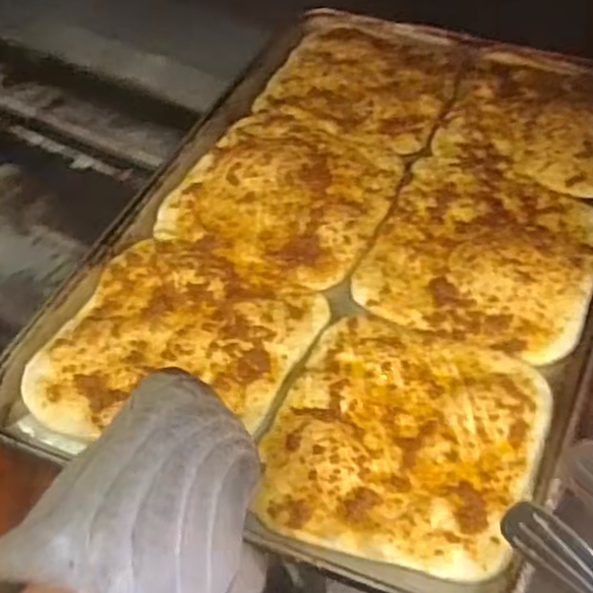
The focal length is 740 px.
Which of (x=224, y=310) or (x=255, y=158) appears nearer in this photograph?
(x=224, y=310)

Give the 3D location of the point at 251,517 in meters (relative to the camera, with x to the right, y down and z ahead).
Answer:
(-0.029, 0.147, 0.478)

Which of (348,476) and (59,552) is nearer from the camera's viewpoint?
(59,552)

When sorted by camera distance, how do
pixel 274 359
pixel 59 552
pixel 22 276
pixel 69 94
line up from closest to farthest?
pixel 59 552
pixel 274 359
pixel 22 276
pixel 69 94

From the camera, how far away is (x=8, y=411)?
563mm

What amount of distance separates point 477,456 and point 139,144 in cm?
48.3

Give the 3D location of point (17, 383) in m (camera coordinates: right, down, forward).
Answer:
(-0.210, 0.069, 0.571)

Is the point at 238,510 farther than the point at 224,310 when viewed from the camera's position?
No

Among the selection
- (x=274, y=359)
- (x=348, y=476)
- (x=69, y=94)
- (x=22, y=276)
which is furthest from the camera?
(x=69, y=94)

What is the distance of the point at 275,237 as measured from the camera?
65.4 centimetres

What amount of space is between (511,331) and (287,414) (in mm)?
184

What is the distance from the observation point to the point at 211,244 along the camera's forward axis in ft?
2.137

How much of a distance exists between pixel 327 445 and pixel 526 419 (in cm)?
14.0

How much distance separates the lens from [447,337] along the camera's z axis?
56.5cm

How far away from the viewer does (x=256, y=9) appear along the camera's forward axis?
913 millimetres

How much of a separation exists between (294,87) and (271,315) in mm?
322

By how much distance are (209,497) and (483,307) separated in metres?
0.288

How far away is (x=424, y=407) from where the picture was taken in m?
0.519

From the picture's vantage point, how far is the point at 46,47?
0.947 metres

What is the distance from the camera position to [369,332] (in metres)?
0.570

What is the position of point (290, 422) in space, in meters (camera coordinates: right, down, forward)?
(-0.003, 0.089, 0.507)

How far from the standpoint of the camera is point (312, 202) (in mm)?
680

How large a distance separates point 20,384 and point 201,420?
21.3cm
